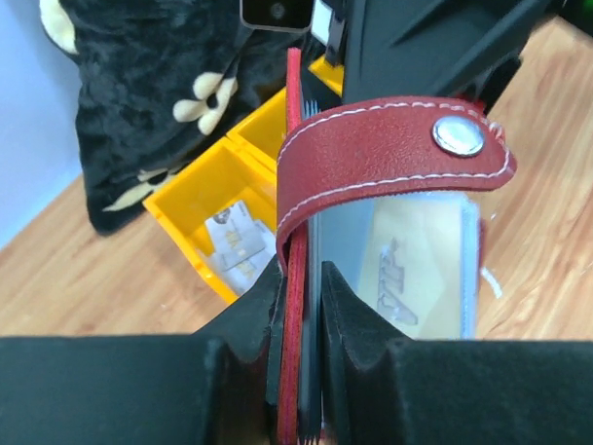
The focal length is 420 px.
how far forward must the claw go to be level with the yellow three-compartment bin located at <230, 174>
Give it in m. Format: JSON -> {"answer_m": 0.277}
